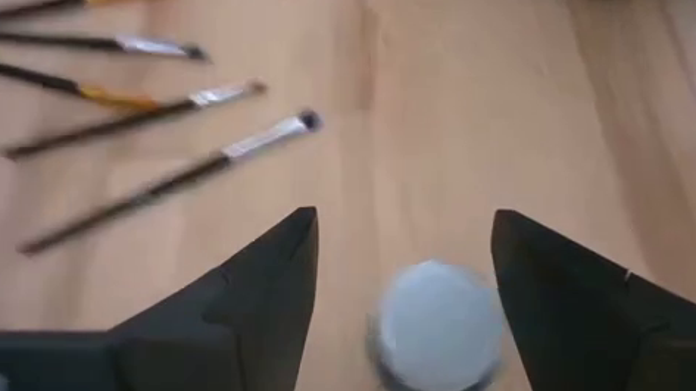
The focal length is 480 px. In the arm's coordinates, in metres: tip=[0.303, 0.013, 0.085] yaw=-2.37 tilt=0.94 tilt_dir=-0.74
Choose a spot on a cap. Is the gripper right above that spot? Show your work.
Cap: at (439, 331)
Spot straight below the gripper: (415, 353)
Error right in the image: about 0.010 m
Error up in the image: about 0.009 m
Image right, in the arm's axes = (cos(yaw), sin(yaw)) = (cos(-2.37), sin(-2.37)) = (-0.717, -0.697)
Image up, in the arm's axes = (-sin(yaw), cos(yaw)) = (0.697, -0.717)
Move = error right * image right + error up * image up = 0.010 * (-0.717, -0.697) + 0.009 * (0.697, -0.717) = (-0.001, -0.013) m
Target = tip + move = (0.303, 0.013) + (-0.001, -0.013) = (0.302, 0.000) m
Length of the move = sqrt((-0.001)^2 + (-0.013)^2) = 0.013 m
Lined up (within 0.02 m)? 0.013 < 0.02, so yes
